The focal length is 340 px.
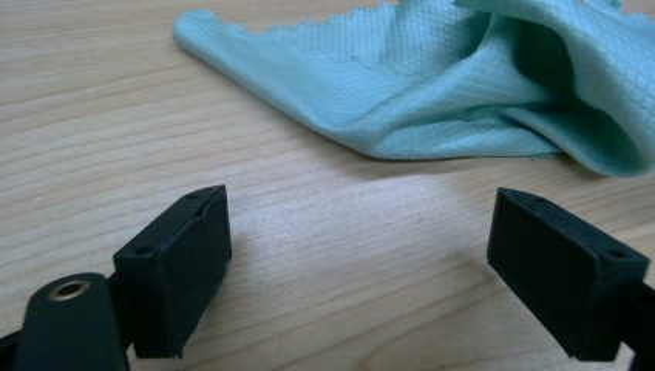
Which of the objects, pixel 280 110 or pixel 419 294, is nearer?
pixel 419 294

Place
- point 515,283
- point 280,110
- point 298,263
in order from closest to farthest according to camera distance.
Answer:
point 515,283 → point 298,263 → point 280,110

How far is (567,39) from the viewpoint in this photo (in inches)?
3.80

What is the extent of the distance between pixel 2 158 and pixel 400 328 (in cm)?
14.1

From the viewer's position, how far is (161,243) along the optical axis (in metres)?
0.062

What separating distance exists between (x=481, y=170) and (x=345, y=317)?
0.071 meters

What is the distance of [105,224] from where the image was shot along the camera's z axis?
0.341 ft

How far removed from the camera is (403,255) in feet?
0.341

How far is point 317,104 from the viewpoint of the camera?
0.410 feet

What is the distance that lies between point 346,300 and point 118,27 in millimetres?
153

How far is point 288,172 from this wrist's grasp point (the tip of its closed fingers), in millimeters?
26

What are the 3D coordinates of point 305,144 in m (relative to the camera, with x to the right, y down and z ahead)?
(-0.008, -0.015, 0.122)

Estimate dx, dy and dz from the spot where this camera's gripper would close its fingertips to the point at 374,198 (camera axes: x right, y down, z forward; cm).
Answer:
(0.6, -0.3, 0.0)

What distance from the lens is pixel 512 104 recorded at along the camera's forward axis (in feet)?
0.413

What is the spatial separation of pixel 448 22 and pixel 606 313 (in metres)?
0.136

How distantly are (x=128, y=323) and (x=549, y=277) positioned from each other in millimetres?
84

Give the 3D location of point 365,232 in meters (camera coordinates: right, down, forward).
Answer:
(0.012, 0.015, 0.107)

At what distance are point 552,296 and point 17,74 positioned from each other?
0.192m

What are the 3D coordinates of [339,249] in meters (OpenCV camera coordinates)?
(0.003, 0.020, 0.104)

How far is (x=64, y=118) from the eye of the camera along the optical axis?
0.123 metres

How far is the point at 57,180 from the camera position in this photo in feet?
0.362

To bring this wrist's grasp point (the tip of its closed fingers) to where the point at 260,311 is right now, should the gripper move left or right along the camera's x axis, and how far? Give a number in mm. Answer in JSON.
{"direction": "left", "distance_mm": 29}

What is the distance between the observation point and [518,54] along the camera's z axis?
115 mm

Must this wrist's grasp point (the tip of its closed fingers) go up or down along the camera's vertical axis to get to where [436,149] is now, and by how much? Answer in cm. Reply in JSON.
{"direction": "up", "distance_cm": 2.0}

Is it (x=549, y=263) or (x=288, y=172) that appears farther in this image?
(x=288, y=172)

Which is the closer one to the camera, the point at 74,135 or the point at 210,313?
the point at 210,313

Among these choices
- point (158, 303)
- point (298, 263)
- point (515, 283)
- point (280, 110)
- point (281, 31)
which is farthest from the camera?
point (281, 31)
